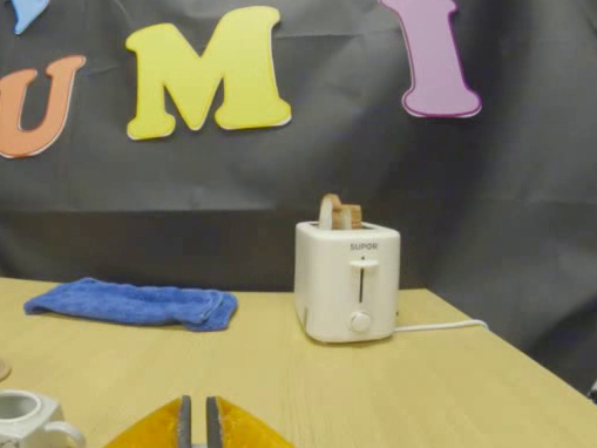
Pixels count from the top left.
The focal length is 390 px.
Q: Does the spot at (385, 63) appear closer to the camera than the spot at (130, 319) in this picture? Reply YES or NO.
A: NO
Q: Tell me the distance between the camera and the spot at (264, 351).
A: From the lens, the spot at (264, 351) is about 44.3 centimetres away.
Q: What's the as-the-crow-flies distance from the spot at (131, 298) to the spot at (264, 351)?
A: The 3D distance between the spot at (131, 298) and the spot at (264, 351) comes to 28.3 centimetres.
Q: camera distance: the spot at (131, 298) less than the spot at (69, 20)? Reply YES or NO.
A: YES
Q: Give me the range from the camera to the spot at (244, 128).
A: The camera's distance to the spot at (244, 128) comes out to 68.4 centimetres.
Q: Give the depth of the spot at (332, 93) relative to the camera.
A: The depth of the spot at (332, 93) is 64.7 centimetres.
